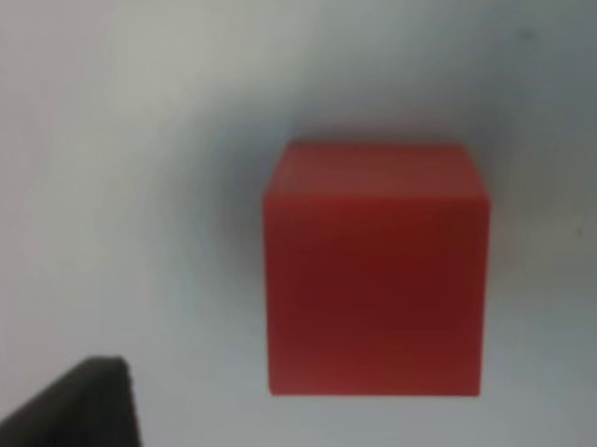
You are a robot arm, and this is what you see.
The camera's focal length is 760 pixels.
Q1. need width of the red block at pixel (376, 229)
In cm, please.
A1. My estimate is 3.8 centimeters.

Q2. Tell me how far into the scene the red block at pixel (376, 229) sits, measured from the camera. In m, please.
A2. It's 0.132 meters away.

